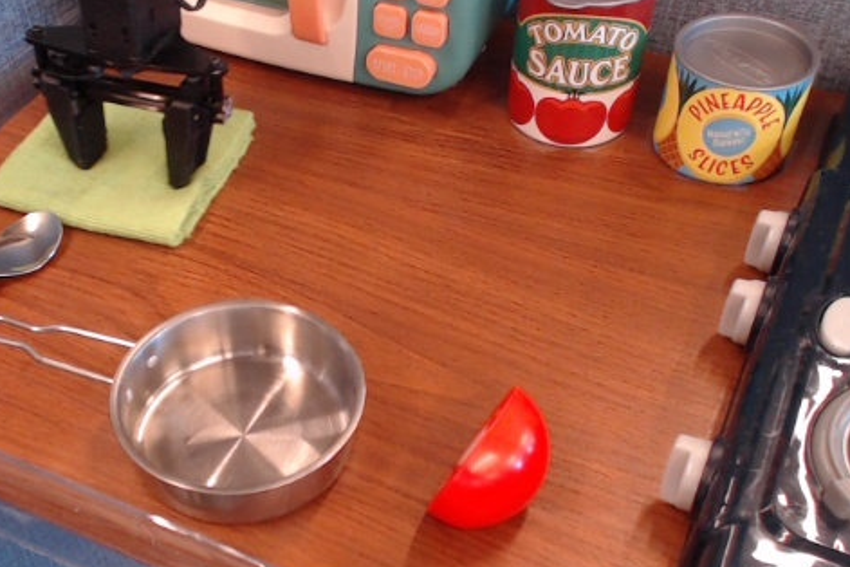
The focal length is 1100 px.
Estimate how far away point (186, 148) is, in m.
0.522
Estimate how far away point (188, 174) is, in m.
0.534
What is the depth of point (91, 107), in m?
0.547
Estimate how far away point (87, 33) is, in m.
0.500
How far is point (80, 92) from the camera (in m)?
0.533
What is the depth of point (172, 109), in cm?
50.9
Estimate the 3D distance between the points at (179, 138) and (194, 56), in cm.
3.8
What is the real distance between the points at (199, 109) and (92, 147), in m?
0.074
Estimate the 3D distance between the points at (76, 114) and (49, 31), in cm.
4.0
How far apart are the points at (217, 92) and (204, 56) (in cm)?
1.7
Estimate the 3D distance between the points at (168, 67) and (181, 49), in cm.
1.5
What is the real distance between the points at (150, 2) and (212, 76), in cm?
4.3
